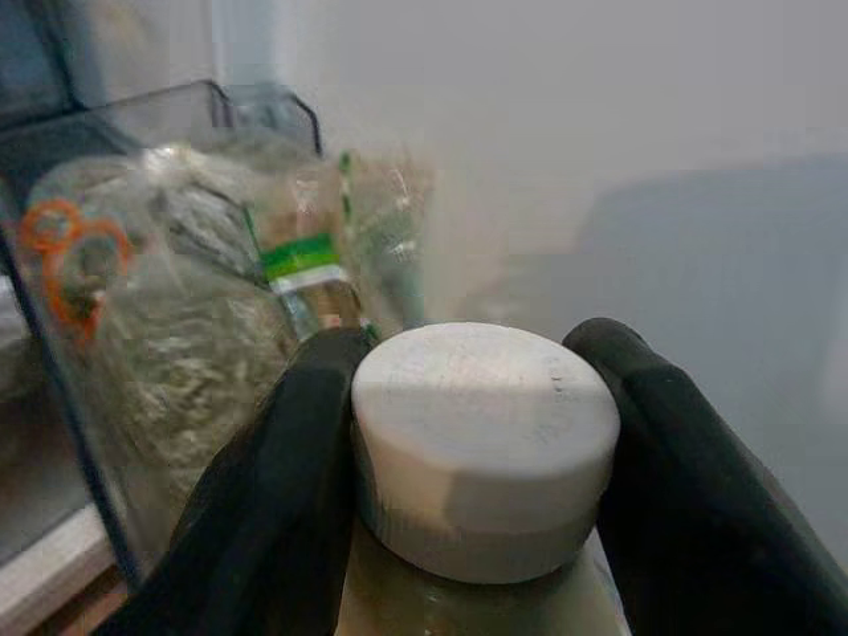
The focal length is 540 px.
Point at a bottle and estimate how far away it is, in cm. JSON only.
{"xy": [486, 431], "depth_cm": 6.8}
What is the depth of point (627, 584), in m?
0.071
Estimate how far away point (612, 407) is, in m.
0.073
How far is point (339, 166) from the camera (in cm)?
17.7
